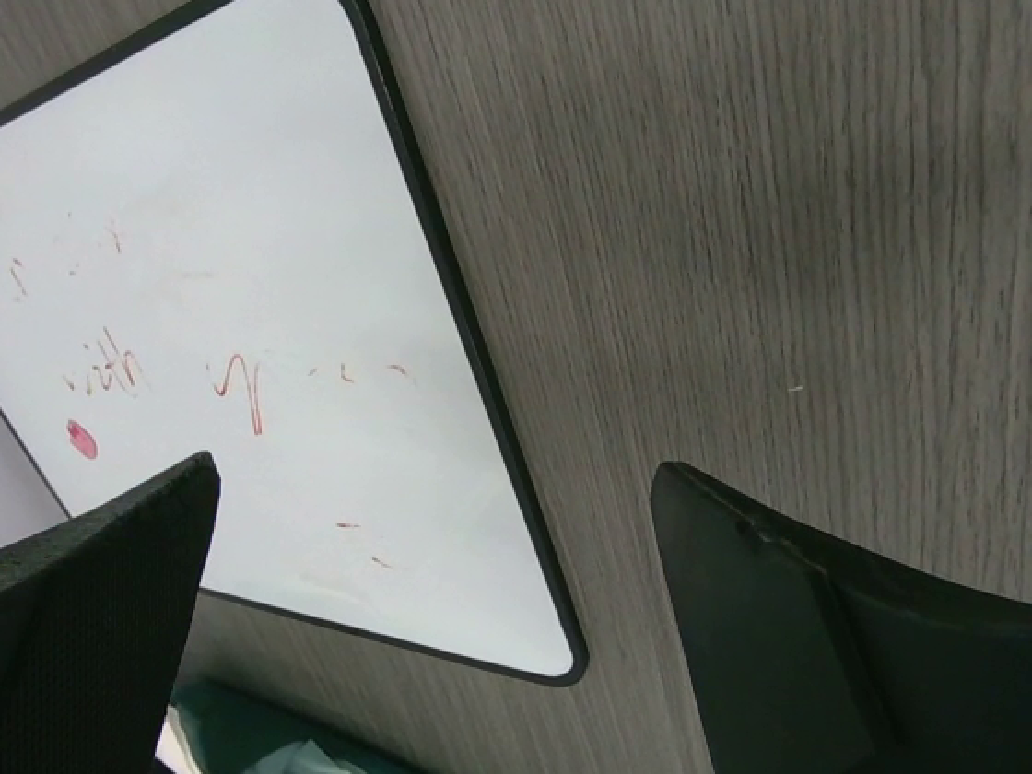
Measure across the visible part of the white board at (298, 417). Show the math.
Real span ≈ 29.9 cm
Opposite edges: (92, 63), (436, 652)
Span in the image = √((436 − 92)² + (652 − 63)²) = 682 px
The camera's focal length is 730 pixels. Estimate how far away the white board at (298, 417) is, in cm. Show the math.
Depth = focal length × real span / span in the image = 730 × 29.9 / 682 = 32.0 cm
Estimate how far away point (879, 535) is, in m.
0.205
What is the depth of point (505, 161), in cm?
20.6
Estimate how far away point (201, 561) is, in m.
0.140
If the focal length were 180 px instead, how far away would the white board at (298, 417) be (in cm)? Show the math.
Depth = focal length × real span / span in the image = 180 × 29.9 / 682 = 7.9 cm
